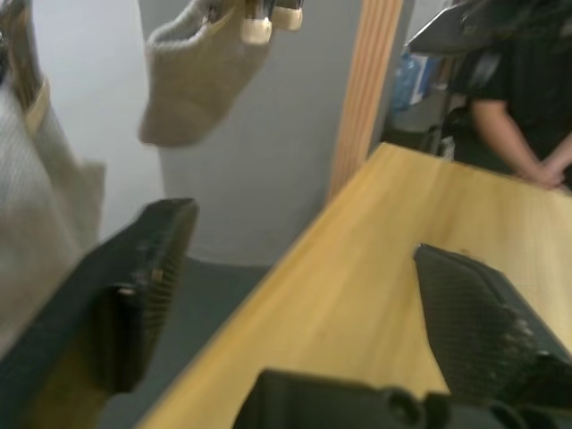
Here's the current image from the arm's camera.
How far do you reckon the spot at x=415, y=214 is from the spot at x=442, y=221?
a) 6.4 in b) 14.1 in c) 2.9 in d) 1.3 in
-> d) 1.3 in
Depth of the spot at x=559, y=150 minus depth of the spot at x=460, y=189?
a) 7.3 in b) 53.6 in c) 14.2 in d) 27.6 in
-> c) 14.2 in
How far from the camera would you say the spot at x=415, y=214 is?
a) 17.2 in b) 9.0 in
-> a) 17.2 in
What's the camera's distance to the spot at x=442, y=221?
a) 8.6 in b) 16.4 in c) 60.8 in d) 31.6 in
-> b) 16.4 in
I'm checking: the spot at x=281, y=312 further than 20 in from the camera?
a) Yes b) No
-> b) No
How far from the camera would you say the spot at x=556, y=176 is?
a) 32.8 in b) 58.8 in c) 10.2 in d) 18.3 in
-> a) 32.8 in
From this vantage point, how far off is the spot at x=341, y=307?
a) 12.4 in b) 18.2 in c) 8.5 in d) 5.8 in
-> a) 12.4 in
